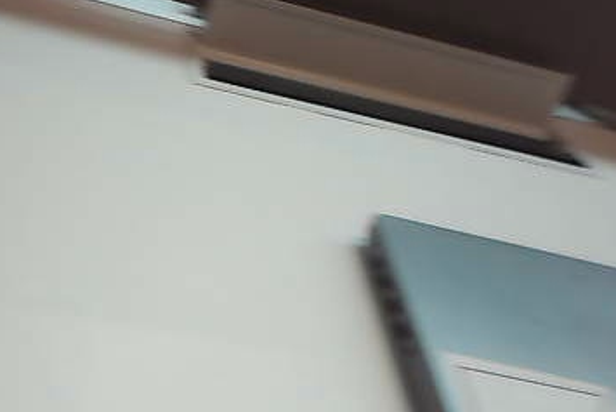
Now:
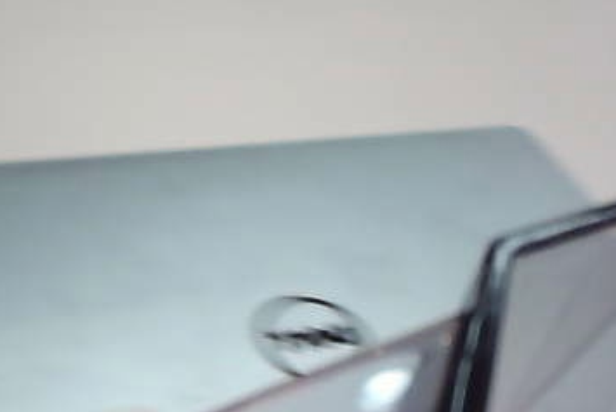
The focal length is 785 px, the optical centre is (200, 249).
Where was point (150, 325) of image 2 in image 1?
[586, 347]
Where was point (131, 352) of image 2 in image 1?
[578, 356]
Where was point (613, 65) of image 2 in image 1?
out of view
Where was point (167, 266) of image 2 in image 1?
[587, 320]
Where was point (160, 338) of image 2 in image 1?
[595, 355]
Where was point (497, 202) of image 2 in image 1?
out of view
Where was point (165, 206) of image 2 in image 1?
[575, 288]
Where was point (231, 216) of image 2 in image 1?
out of view
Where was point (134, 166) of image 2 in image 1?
[547, 260]
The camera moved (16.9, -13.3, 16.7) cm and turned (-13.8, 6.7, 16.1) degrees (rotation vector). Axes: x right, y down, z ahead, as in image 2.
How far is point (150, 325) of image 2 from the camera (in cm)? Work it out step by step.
Same point in image 1: (586, 347)
Lens distortion: small
Without the rotation = (586, 347) rotated by (13.8, -6.7, -16.1) degrees = (469, 64)
Parallax in x = 469 - 150 = 319 px
Pixels from centre = 469 - 200 = 269 px
Depth = (focal length × move right - pixels from centre × move ahead) / parallax = (785 × 16.9 - 269 × 16.7) / 319 = (13266.5 - 4492.3) / 319 = 8774.2 / 319 = 27.5 cm
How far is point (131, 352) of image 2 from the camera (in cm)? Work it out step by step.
Same point in image 1: (578, 356)
Lens distortion: small
Without the rotation = (578, 356) rotated by (13.8, -6.7, -16.1) degrees = (463, 75)
Parallax in x = 463 - 131 = 332 px
Pixels from centre = 463 - 200 = 263 px
Depth = (focal length × move right - pixels from centre × move ahead) / parallax = (785 × 16.9 - 263 × 16.7) / 332 = (13266.5 - 4392.1) / 332 = 8874.4 / 332 = 26.7 cm
